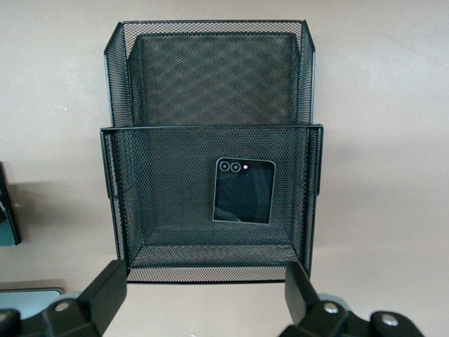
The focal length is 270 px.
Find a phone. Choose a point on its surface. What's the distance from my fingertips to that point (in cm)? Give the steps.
Where the fingertips would meet: at (208, 268), depth ~ 16.4 cm
Phone: at (243, 180), depth ~ 33.1 cm
Ahead = object depth - fingertip depth = 33.1 - 16.4 = 16.7 cm
Right of the fingertips ~ 3.2 cm
Down from the fingertips ~ -4.6 cm
Straight-line distance = sqrt(ahead**2 + right**2 + down**2) = sqrt(16.7**2 + 3.2**2 + (-4.6)**2) = 17.6 cm
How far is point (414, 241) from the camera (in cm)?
49.3
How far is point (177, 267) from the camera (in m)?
0.369
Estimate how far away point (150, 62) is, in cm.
42.7
